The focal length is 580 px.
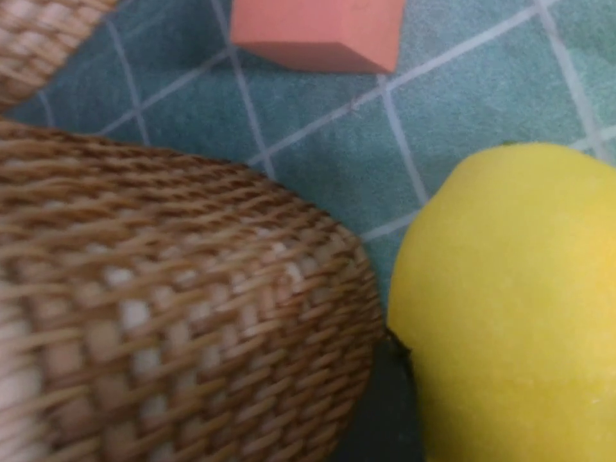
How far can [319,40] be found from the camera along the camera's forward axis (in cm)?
15.7

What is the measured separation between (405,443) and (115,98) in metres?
0.202

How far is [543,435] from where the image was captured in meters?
0.091

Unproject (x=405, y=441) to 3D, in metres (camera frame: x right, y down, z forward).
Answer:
(0.014, 0.030, 0.083)

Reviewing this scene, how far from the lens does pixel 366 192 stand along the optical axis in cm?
18.3

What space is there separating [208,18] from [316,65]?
0.190ft

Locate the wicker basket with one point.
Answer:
(152, 289)

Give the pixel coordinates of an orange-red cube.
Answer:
[320, 29]

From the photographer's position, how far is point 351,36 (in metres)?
0.157

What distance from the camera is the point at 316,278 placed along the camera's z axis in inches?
5.73

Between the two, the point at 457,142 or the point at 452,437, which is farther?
the point at 457,142

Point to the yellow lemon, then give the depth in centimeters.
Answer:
[557,301], 9.3 centimeters

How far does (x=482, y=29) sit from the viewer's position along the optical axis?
0.167m

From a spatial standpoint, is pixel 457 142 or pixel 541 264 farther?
pixel 457 142

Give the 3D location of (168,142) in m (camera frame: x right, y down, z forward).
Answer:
(-0.053, -0.034, 0.225)

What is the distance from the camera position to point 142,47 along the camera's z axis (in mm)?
234

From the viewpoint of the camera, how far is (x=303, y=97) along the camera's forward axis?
19.6cm

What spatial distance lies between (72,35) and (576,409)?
0.492 feet

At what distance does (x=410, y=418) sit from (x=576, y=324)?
0.101ft

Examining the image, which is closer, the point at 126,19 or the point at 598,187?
the point at 598,187
